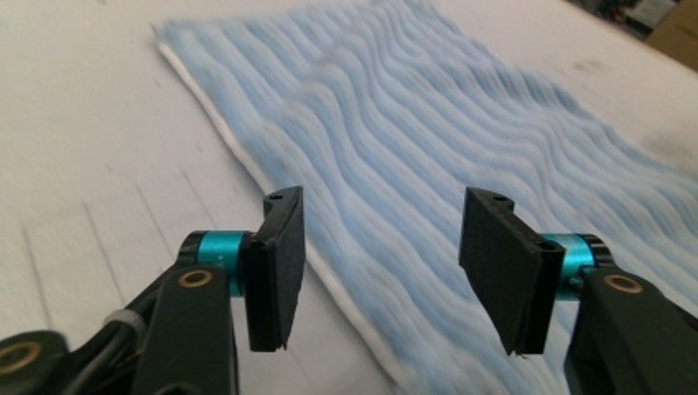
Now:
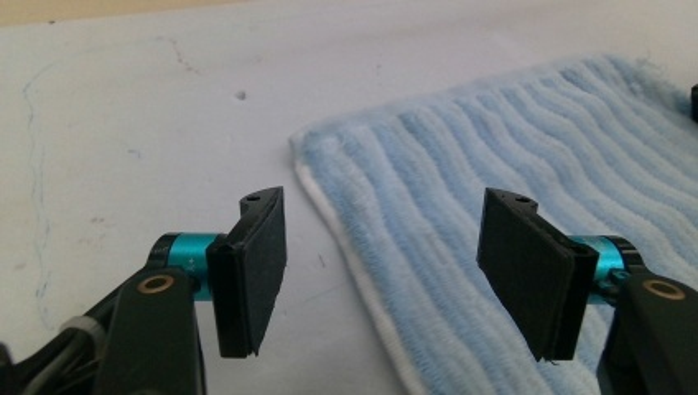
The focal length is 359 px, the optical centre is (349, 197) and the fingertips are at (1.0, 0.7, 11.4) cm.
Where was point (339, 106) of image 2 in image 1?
[193, 11]
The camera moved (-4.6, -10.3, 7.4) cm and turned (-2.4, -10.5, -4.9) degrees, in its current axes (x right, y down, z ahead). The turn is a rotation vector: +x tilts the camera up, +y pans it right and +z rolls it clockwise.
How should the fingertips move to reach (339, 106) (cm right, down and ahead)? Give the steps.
In image 1: (193, 11)
Lens distortion: small
With the camera's turn undone = (193, 11) rotated by (2.4, 10.5, 4.9) degrees = (280, -7)
Parallax in y = -7 - 106 = -113 px
Pixels from centre = -7 - 197 = -204 px
Depth = (focal length * move down - pixels from centre * move ahead) / parallax = (359 * (-10.3) - (-204) * 7.4) / (-113) = (-3697.7 - (-1509.6)) / (-113) = -2188.1 / (-113) = 19.4 cm
Right of the camera = (x - centre x) * depth / focal length = (339 - 349) * 19.4 / 359 = -0.5 cm
Down from the camera = (y - centre y) * depth / focal length = (106 - 197) * 19.4 / 359 = -4.9 cm
From the fingertips = (right, down, depth) - fingertips = (-0.5, -4.9, 19.4) - (1.0, 0.7, 11.4) = (-1.5, -5.6, 8.0) cm
Would the fingertips close on that exact spot? no
